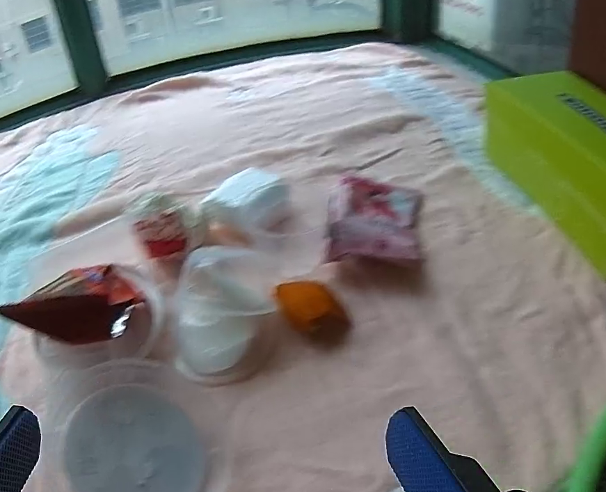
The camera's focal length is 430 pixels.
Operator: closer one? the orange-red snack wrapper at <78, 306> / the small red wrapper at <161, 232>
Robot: The orange-red snack wrapper is closer.
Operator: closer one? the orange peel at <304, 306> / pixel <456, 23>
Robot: The orange peel at <304, 306> is closer.
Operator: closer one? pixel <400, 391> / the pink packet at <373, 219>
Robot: Pixel <400, 391> is closer.
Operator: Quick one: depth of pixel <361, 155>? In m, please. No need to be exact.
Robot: Roughly 0.44 m.
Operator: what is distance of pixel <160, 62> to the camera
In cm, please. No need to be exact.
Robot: Somewhere near 69 cm.
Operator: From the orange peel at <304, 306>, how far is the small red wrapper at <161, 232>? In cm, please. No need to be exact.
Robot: Close to 12 cm.
